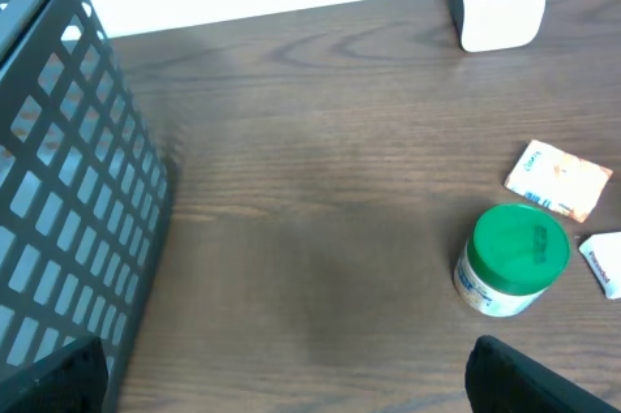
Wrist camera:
Query: How long is the green-lidded jar near 513,259 please? Answer in a sentence.
Result: It measures roughly 0.096 m.
Query: Depth estimate for the green-lidded jar near 513,259, please. Answer in a sentence.
Result: It's roughly 0.304 m from the lens.
